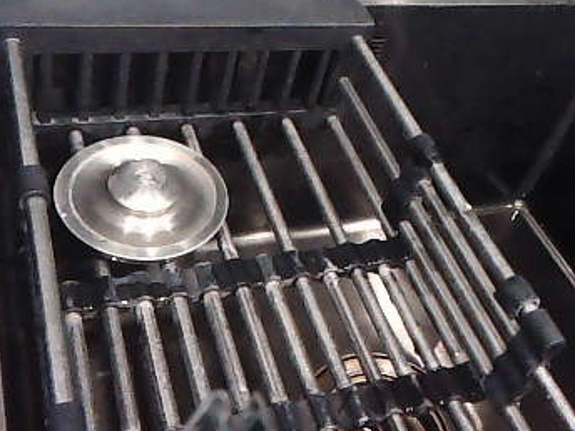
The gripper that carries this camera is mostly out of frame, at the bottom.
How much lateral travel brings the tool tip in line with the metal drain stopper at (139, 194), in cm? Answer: left: 7.8 cm
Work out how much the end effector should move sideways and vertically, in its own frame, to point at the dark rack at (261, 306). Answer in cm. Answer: left: 1.7 cm, down: 18.1 cm
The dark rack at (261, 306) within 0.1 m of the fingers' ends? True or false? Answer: false
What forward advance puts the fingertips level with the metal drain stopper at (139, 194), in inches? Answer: about 9.7 in
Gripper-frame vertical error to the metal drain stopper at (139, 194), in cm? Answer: down: 13.4 cm
